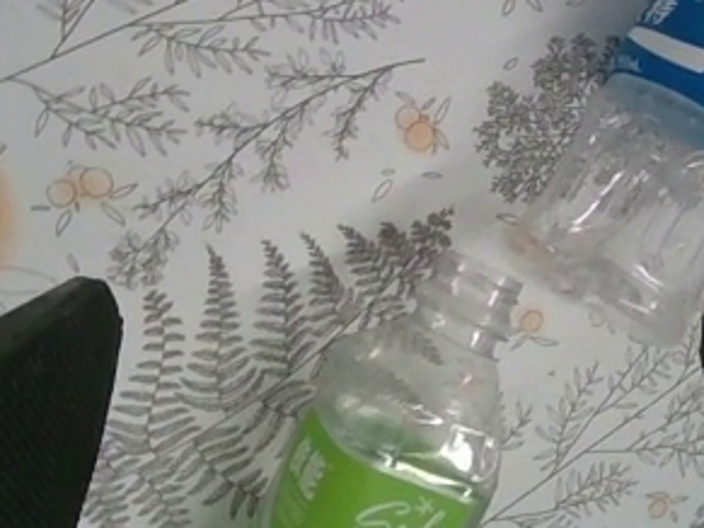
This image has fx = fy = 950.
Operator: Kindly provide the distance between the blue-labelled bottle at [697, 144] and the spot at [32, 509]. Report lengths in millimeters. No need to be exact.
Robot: 225 mm
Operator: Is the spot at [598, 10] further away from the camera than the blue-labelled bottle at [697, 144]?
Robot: yes
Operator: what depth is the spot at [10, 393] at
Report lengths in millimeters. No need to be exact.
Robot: 116 mm
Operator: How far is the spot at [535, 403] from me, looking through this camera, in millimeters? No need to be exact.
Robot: 349 mm
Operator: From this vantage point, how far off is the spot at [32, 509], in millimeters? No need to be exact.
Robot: 123 mm
